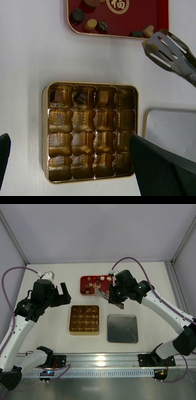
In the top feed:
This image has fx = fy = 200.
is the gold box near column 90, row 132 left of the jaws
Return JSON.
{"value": false}
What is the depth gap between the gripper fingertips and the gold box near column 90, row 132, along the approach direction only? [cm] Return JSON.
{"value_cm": 14.3}
